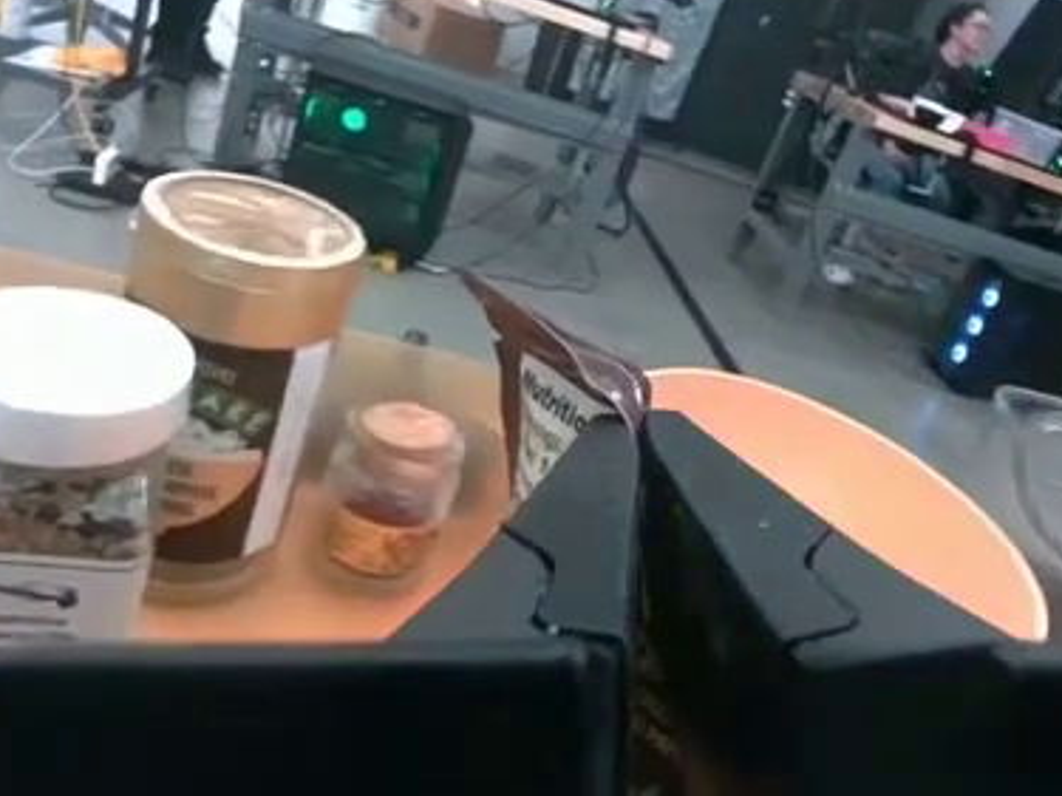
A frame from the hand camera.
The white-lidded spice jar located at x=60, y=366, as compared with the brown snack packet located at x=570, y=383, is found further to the left in the image.
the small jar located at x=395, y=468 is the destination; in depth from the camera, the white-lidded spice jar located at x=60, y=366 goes farther
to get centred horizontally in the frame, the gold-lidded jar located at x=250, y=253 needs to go right.
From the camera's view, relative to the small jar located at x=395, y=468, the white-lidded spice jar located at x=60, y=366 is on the left.
